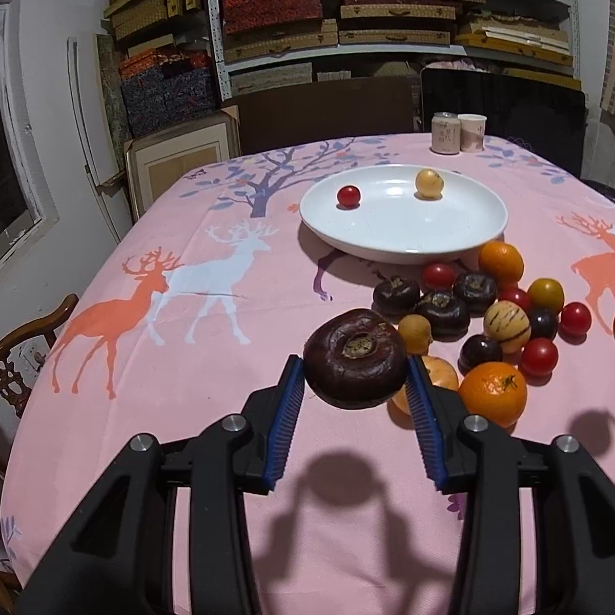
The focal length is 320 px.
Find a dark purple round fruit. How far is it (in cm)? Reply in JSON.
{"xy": [356, 359], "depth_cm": 11.6}
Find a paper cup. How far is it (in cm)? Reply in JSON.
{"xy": [472, 132], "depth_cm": 61.6}
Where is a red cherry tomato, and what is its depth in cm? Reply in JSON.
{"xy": [348, 196], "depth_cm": 41.1}
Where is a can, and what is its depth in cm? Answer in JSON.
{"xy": [444, 132], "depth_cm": 60.7}
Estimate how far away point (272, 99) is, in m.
1.250
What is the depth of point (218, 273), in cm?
33.4
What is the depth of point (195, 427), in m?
0.188
